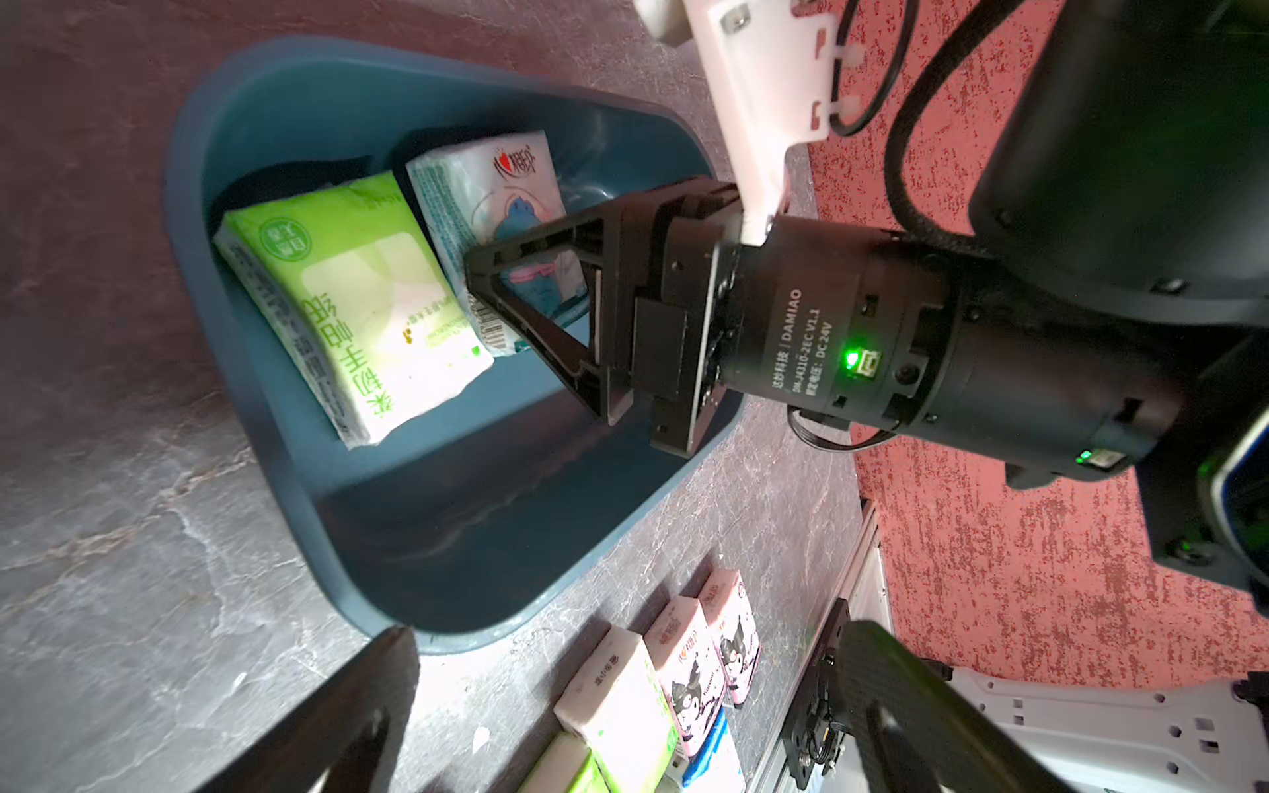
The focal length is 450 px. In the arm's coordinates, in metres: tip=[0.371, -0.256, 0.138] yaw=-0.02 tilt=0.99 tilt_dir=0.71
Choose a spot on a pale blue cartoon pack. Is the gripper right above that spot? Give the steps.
Pale blue cartoon pack: pixel (494, 185)
Spot straight below the gripper: (399, 561)
Gap right in the picture: about 0.005 m
Gap up in the picture: about 0.128 m
Picture right, in the arm's axes = (cos(yaw), sin(yaw)) = (cos(-0.02), sin(-0.02)) = (1.000, -0.020)
Picture up, in the arm's axes = (-sin(yaw), cos(yaw)) = (0.020, 1.000)
Move = gap right * picture right + gap up * picture up = 0.005 * (1.000, -0.020) + 0.128 * (0.020, 1.000) = (0.008, 0.128) m
Target = tip + move = (0.371, -0.256) + (0.008, 0.128) = (0.379, -0.128) m
Length of the move = sqrt(0.008^2 + 0.128^2) = 0.128 m
Lined up (within 0.02 m)? 0.128 >= 0.02, so no
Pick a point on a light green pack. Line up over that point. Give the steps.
Light green pack: pixel (357, 301)
Spot straight below the gripper: (399, 561)
Gap right in the picture: about -0.030 m
Gap up in the picture: about 0.083 m
Picture right, in the arm's axes = (cos(yaw), sin(yaw)) = (cos(-0.02), sin(-0.02)) = (1.000, -0.020)
Picture up, in the arm's axes = (-sin(yaw), cos(yaw)) = (0.020, 1.000)
Move = gap right * picture right + gap up * picture up = -0.030 * (1.000, -0.020) + 0.083 * (0.020, 1.000) = (-0.028, 0.084) m
Target = tip + move = (0.371, -0.256) + (-0.028, 0.084) = (0.343, -0.172) m
Length of the move = sqrt((-0.028)^2 + 0.084^2) = 0.089 m
Lined up before moving (within 0.02 m)? 0.089 >= 0.02, so no
